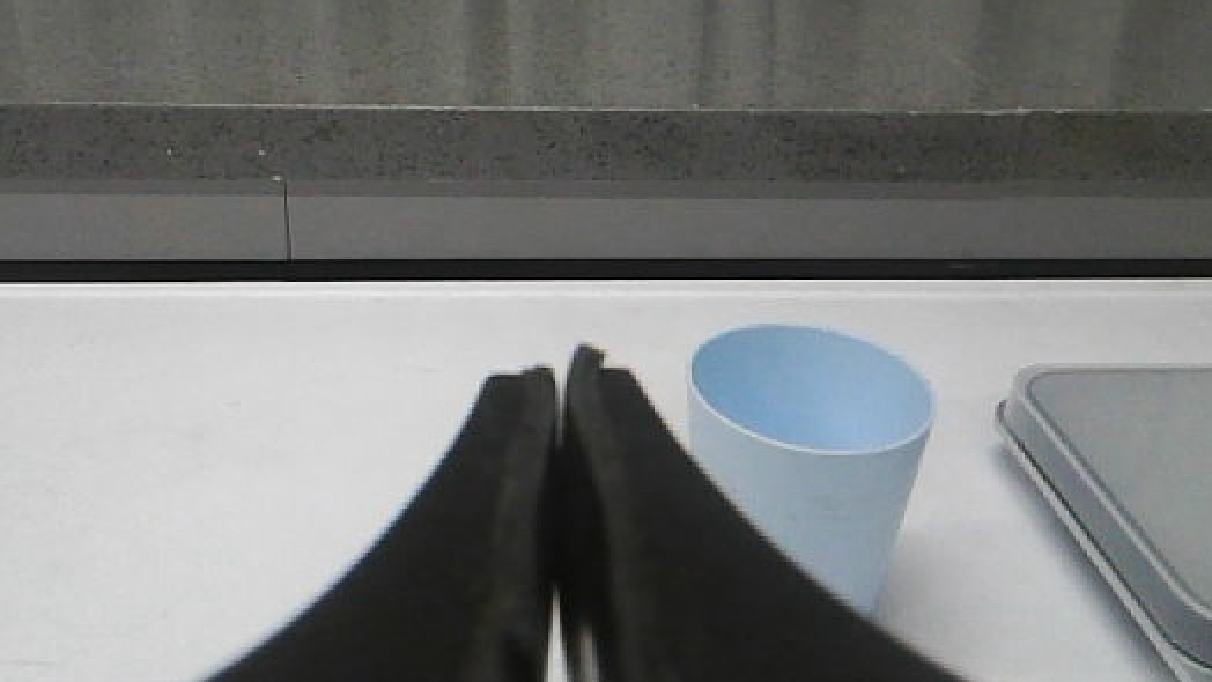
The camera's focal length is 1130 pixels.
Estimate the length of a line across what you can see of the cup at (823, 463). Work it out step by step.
Physical size ≈ 6.7 cm
Edge pixels: (689, 423), (911, 490)
Size in the image = √((911 − 689)² + (490 − 423)²) = 232 px
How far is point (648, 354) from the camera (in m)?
0.530
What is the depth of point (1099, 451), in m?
0.401
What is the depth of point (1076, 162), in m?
0.588
